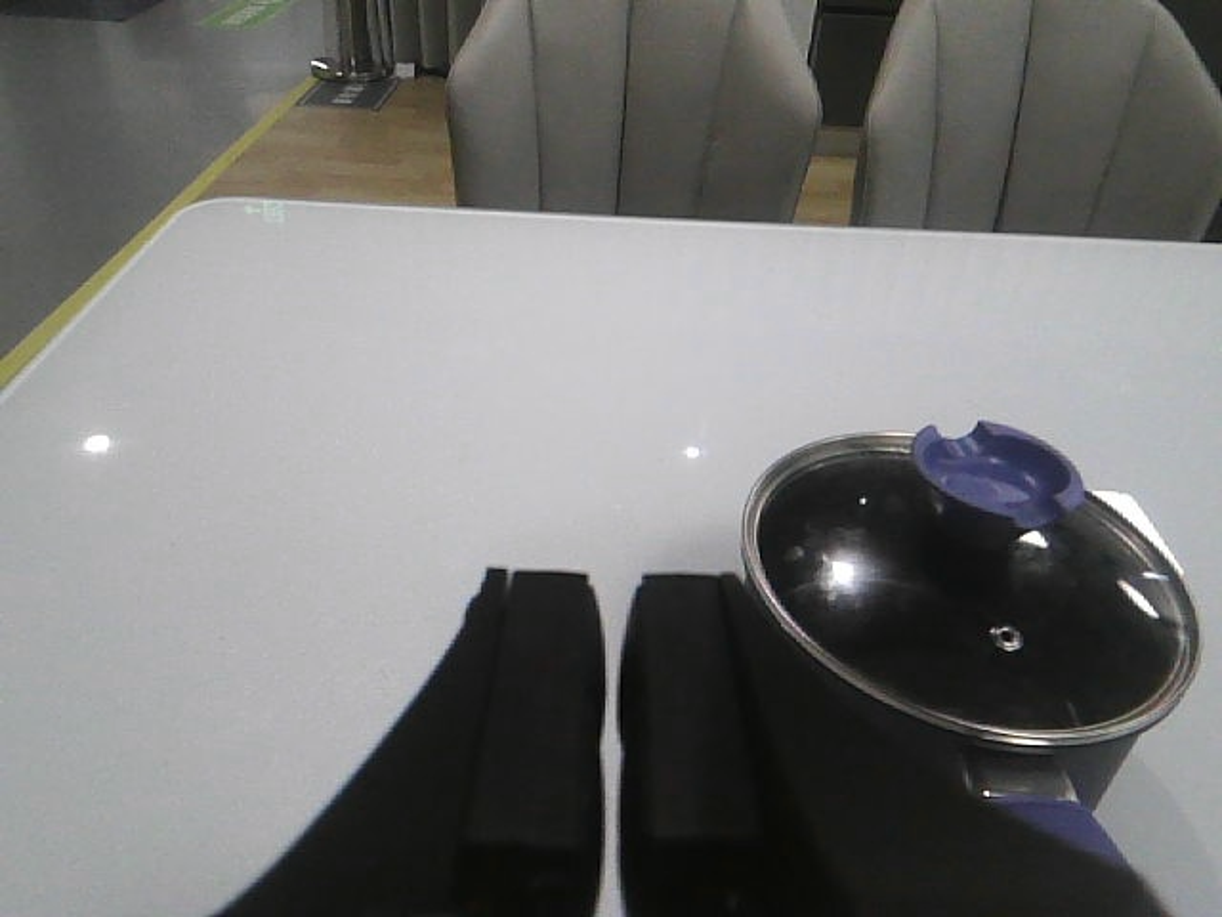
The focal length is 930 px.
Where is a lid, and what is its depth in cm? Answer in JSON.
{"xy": [1051, 635], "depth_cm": 33.3}
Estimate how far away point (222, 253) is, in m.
0.748
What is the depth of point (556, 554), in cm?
48.8
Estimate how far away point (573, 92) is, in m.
1.245
